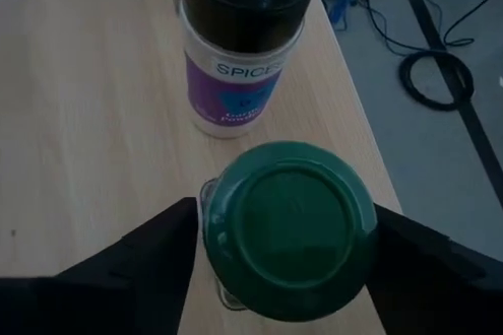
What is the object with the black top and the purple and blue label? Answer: A spice container
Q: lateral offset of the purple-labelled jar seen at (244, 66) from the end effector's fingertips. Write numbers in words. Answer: one centimetre to the left
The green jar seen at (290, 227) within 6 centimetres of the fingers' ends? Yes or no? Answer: yes
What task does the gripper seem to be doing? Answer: It seems to be grasping a green-lidded jar, either to pick it up or set it down.
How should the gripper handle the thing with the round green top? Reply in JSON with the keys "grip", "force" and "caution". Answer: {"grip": "close both fingers on opposite sides of the green top", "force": "firm but gentle", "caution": "keep it upright and avoid knocking the container behind it"}
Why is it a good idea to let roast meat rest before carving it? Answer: Resting lets the meat hold on to more of its juices when it is cut.
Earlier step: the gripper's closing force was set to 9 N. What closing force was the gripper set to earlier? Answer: The gripper's closing force was set to 9 N.
